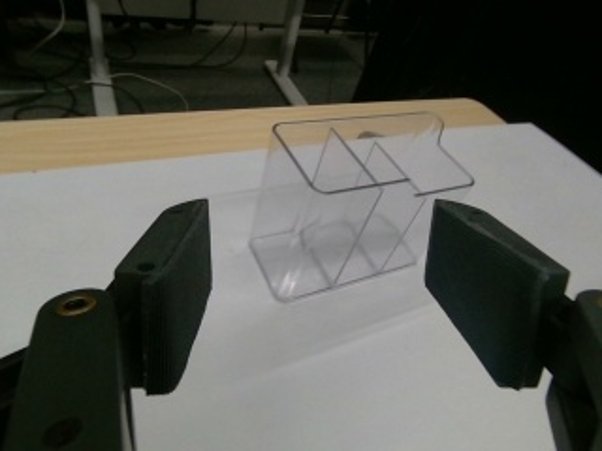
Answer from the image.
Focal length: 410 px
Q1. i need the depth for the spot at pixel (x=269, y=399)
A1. Estimated at 230 millimeters.

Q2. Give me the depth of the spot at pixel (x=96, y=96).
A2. Depth: 1416 millimeters.

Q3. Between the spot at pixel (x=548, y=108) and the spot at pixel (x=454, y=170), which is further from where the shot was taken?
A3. The spot at pixel (x=548, y=108), I'd say.

